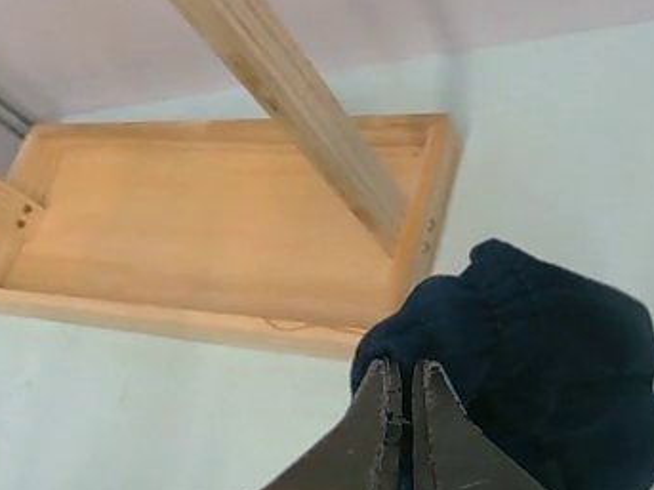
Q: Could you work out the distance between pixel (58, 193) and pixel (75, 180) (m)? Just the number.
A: 0.028
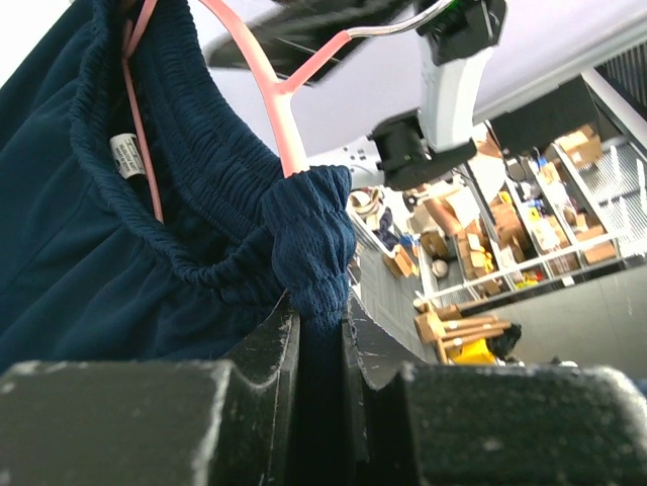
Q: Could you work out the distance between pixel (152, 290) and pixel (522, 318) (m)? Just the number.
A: 4.016
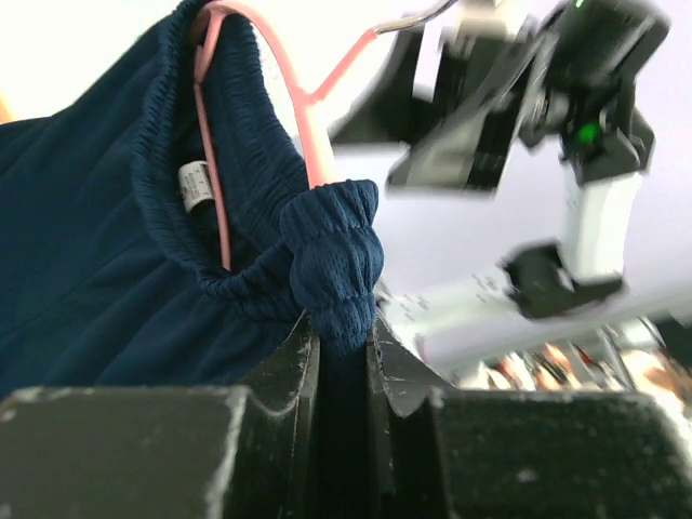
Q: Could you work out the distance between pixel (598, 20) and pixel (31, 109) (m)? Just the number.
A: 0.577
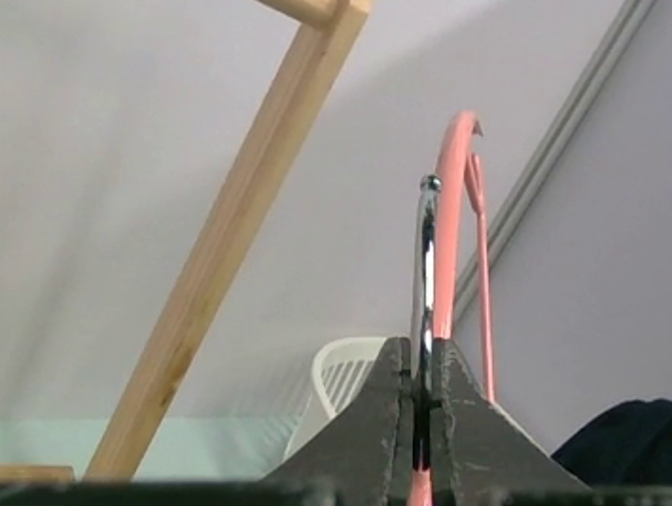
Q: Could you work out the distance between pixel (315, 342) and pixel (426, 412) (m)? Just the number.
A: 0.932
